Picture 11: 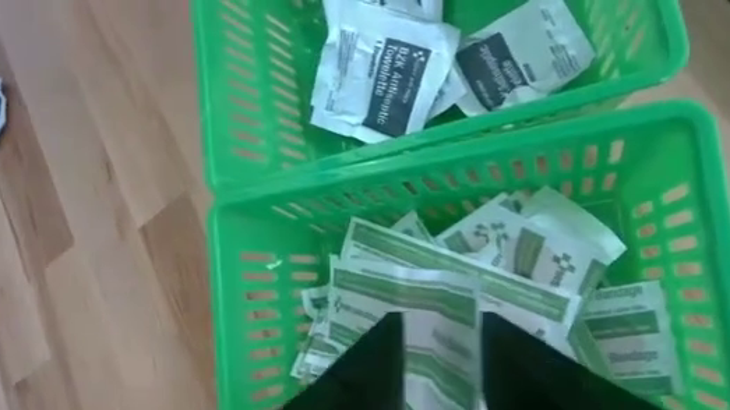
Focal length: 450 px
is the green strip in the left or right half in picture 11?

right

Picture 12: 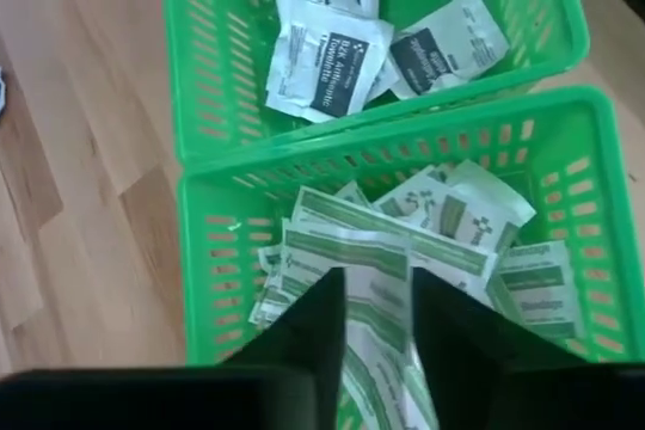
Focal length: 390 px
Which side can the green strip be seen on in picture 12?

right

